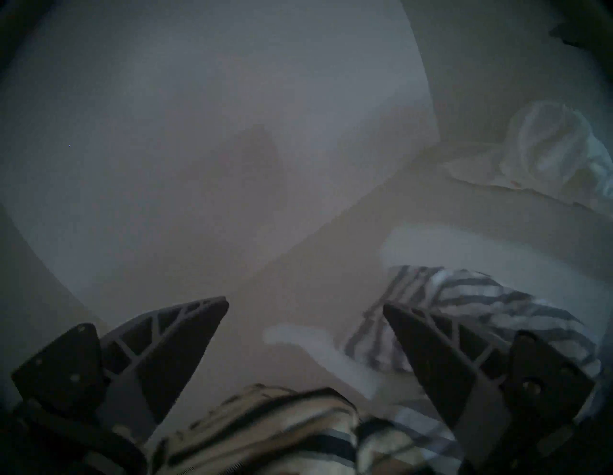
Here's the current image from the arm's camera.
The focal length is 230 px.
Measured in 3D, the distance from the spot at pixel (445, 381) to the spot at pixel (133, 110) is 48.7 cm.
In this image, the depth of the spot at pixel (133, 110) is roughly 32.9 cm.
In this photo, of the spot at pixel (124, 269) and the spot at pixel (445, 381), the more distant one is the spot at pixel (124, 269).
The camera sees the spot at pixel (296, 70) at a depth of 42.1 cm.
